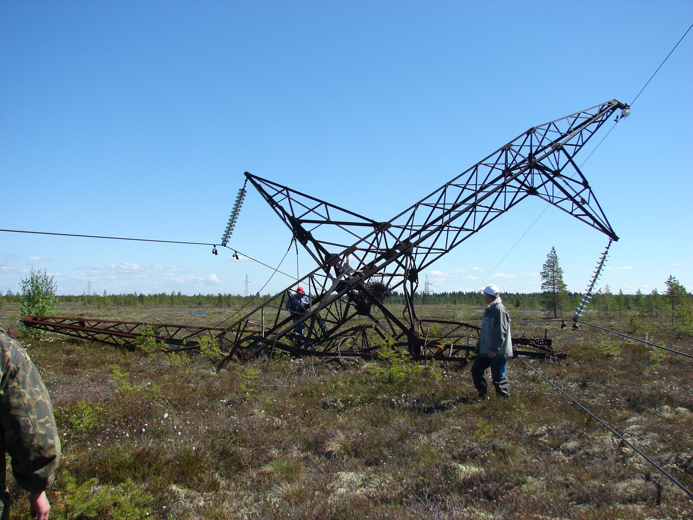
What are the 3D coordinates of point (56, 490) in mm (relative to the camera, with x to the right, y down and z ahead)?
(-2786, 2208, 3801)

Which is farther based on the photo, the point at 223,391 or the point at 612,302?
the point at 612,302

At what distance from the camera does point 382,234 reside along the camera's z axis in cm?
1230

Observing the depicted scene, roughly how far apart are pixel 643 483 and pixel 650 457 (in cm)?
88

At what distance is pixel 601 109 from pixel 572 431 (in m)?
12.0

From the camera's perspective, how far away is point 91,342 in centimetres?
1367

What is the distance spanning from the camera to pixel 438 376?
8.77 metres

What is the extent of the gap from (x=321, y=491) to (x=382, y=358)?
5478 mm

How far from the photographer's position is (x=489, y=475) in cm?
453

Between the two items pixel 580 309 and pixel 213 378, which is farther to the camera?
pixel 580 309

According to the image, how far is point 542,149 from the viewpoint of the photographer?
41.4 ft

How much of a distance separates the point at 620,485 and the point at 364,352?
310 inches

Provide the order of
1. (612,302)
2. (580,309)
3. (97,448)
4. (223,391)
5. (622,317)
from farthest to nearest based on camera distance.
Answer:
(612,302), (622,317), (580,309), (223,391), (97,448)

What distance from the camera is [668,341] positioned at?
50.9 feet

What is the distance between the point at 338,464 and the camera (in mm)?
5062

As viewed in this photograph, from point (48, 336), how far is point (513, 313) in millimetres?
48061

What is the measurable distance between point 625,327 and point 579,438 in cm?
2262

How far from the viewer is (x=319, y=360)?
37.5 ft

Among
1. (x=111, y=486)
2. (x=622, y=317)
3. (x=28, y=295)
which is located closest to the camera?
(x=111, y=486)

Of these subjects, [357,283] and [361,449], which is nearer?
[361,449]

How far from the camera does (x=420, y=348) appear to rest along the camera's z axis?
11.9 m

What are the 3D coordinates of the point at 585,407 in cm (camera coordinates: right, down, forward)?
(421, 259, 698)

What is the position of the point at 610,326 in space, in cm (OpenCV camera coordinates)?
(1778, 446, 2669)
